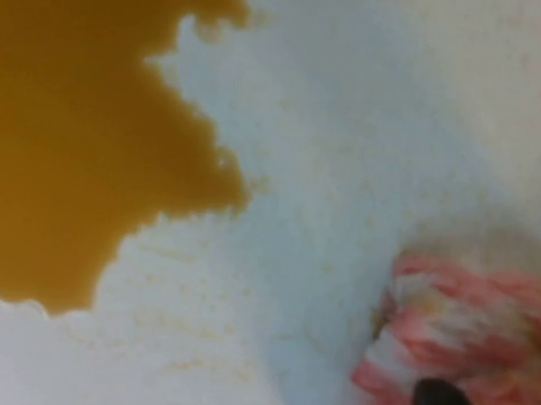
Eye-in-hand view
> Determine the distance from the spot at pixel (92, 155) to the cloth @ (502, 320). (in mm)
90 millimeters.
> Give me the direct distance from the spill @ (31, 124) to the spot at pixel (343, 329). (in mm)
80 millimeters.
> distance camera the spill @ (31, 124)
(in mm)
149 millimeters.
